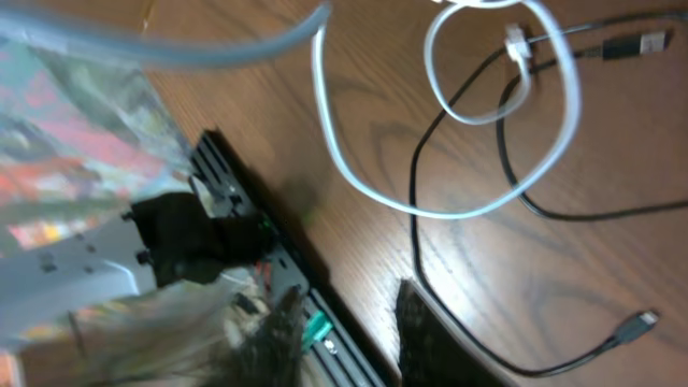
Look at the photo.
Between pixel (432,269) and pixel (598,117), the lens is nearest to pixel (598,117).
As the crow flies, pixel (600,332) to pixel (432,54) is 271 mm.
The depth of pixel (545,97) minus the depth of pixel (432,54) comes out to -58 mm.
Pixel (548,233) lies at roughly 275 mm from the camera.
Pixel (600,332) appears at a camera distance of 253 mm.
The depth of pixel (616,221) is 250 mm.
